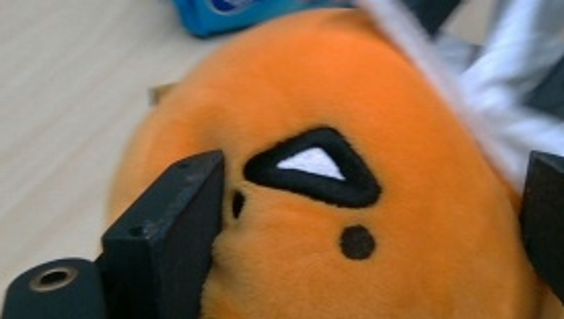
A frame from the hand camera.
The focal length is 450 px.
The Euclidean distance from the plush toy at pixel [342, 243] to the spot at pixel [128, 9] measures 28.9 cm.
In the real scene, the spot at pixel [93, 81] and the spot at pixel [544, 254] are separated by 25.3 cm, point to point.
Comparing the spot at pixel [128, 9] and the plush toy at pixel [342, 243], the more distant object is the spot at pixel [128, 9].
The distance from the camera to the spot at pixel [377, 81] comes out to 9.1 cm.
